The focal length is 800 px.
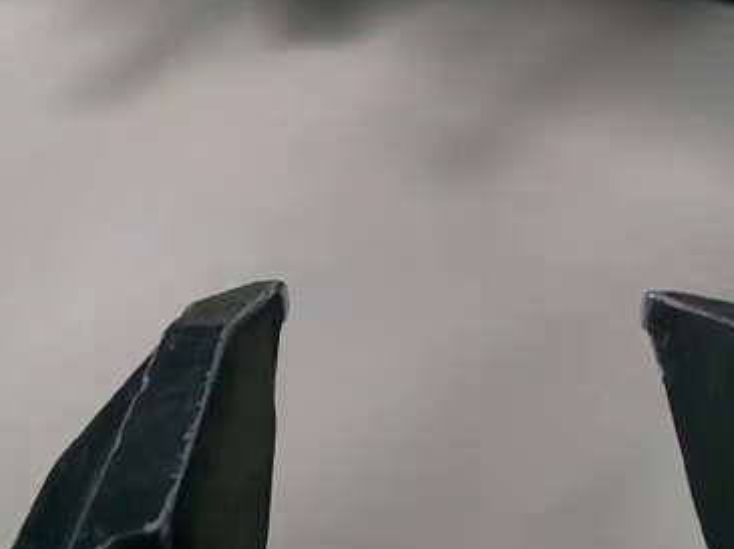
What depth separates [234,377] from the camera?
0.077 m

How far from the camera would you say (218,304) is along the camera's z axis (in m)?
0.089

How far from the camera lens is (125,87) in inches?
10.37

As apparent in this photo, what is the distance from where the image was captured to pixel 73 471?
0.066 m

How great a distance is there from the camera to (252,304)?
0.087m

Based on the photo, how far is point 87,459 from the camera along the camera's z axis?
67mm

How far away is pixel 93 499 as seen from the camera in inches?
2.49

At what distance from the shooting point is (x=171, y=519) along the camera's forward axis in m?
0.062

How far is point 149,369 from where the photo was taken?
7.4cm
